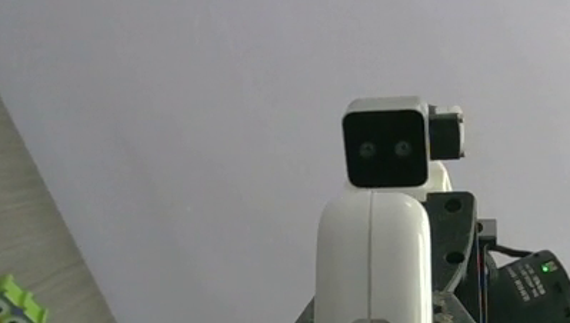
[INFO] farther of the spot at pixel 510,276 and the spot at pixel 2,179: The spot at pixel 2,179.
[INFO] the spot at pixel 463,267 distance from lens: 0.25 meters.
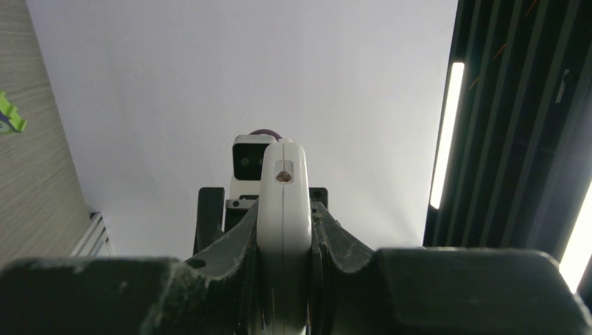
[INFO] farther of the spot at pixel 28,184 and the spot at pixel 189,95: The spot at pixel 189,95.
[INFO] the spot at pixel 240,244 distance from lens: 0.09 meters.
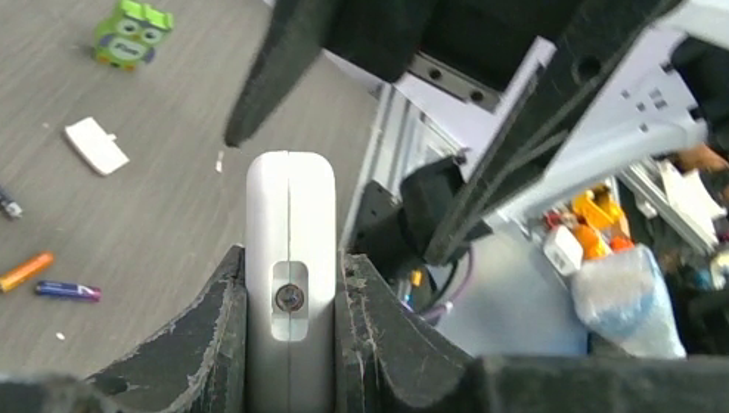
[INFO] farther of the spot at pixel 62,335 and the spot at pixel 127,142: The spot at pixel 127,142.
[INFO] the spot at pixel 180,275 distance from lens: 0.51 meters.
